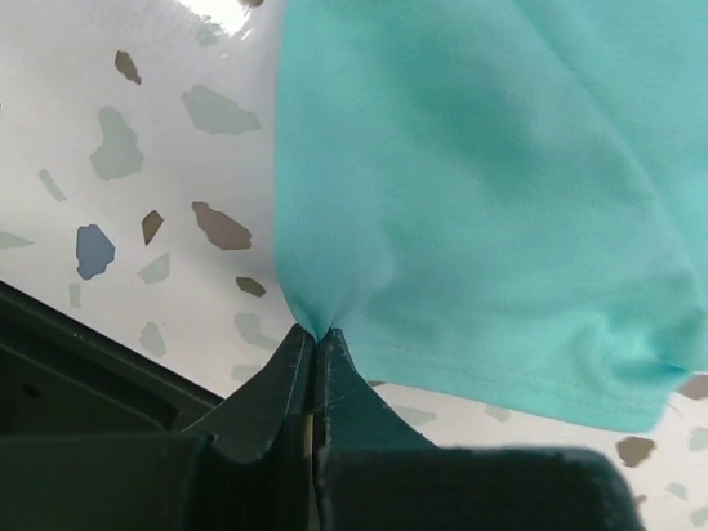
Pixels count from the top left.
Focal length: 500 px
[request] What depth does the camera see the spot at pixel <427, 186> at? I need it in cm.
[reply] ~14.5 cm
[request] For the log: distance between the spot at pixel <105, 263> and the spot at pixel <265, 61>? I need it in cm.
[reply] ~8.5 cm
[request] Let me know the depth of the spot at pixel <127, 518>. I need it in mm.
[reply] ~31 mm
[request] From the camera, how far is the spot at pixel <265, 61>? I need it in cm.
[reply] ~12.6 cm
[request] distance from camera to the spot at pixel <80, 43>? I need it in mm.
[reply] ~124 mm
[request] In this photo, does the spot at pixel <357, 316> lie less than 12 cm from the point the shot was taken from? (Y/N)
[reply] N
